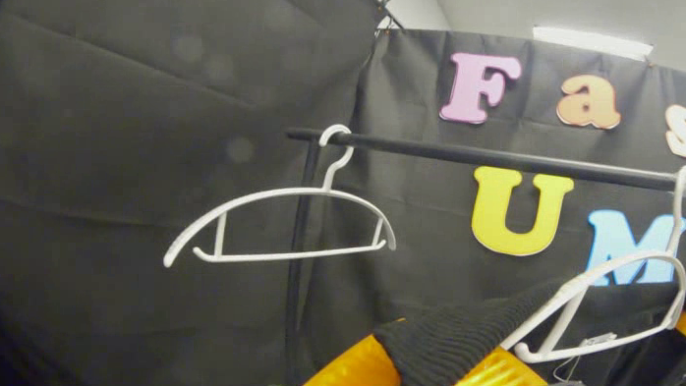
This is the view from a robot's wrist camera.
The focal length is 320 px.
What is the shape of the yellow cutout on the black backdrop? It is shaped like the capital letter U.
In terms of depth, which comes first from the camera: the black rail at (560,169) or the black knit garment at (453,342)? black knit garment
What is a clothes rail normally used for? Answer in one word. Hanging
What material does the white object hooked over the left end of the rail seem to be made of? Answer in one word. Plastic
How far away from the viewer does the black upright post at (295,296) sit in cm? 50.6
